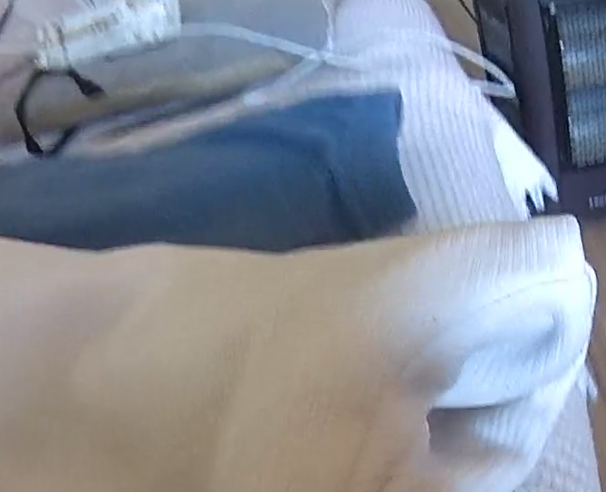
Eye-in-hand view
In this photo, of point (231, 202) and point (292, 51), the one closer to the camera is point (231, 202).
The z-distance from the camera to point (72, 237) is 34 centimeters.
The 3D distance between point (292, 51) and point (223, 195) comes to 25 centimeters.
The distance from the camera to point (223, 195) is 32 centimeters.
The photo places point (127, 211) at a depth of 33 centimeters.
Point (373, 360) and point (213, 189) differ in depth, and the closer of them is point (373, 360).
